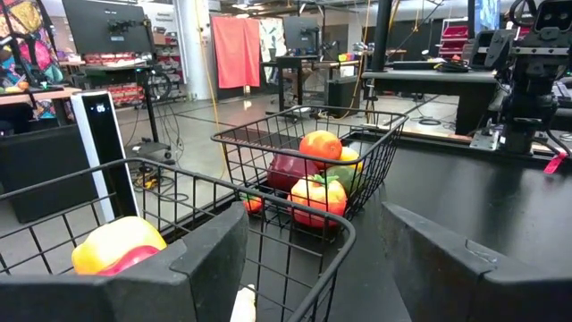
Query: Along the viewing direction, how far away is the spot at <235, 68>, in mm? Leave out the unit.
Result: 5547
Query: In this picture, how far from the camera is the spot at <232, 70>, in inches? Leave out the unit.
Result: 218.0
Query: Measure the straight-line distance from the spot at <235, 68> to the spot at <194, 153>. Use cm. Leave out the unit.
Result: 281.8
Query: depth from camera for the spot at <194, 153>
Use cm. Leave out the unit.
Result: 330.8
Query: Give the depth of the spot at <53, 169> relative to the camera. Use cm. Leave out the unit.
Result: 206.1
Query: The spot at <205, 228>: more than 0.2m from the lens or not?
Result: no
